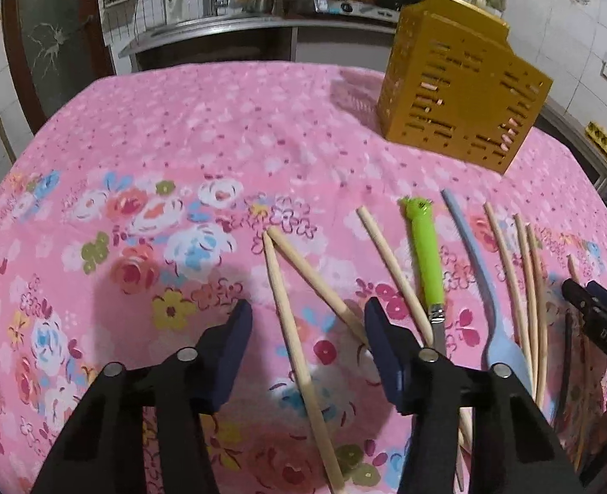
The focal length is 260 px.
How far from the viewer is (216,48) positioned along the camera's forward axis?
28.47 inches

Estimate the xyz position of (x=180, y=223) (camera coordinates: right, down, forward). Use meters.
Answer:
(-0.078, -0.014, 0.154)

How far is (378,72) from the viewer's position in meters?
0.33

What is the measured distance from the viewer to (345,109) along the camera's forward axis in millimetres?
249

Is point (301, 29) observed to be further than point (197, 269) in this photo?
Yes

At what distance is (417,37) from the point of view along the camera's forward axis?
0.459 ft

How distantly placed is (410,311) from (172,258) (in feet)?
0.46

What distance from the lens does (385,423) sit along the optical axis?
101mm

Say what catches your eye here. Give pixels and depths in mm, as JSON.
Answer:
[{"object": "light blue spoon", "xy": [483, 292], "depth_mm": 143}, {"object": "green-handled fork", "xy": [426, 257], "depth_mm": 146}, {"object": "chopstick", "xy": [294, 344], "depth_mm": 118}, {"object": "yellow slotted utensil holder", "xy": [460, 91], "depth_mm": 168}]

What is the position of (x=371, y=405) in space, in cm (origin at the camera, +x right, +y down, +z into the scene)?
(3.2, 7.6, 10.7)

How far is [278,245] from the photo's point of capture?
0.15 metres

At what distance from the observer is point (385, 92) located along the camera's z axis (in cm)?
22.9

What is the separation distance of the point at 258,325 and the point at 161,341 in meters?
0.05

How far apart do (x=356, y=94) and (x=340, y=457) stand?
0.34 meters

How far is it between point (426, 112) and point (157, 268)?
241mm

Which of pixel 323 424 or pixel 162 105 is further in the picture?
pixel 162 105

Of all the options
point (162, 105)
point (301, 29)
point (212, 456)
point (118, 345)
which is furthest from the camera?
point (301, 29)

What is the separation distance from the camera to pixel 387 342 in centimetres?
8.5
